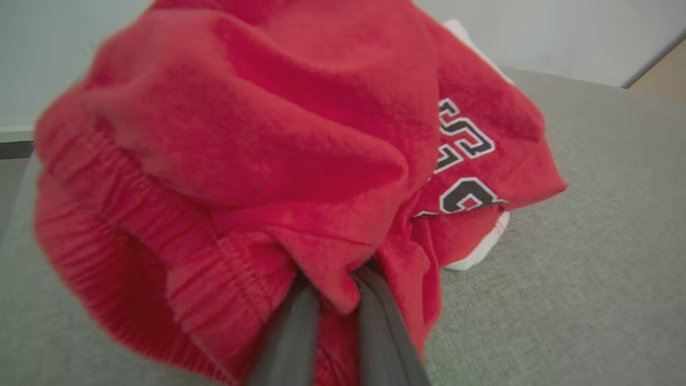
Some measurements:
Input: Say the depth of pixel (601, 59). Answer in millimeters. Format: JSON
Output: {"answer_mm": 551}
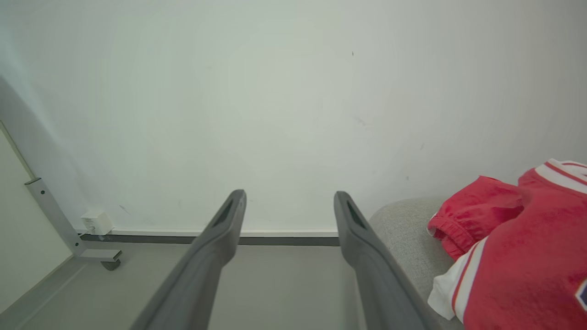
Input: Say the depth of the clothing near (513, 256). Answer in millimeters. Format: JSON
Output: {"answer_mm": 170}
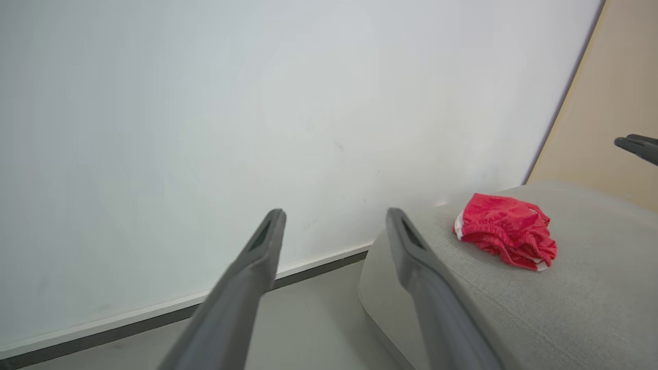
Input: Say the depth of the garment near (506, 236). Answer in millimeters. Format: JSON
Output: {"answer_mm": 422}
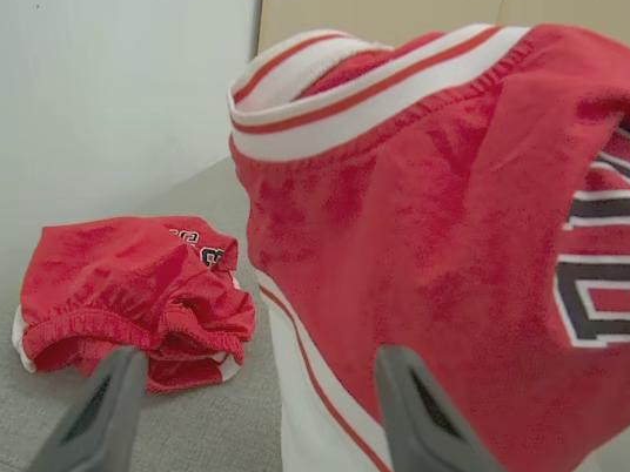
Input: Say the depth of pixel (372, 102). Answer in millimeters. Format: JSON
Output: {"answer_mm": 184}
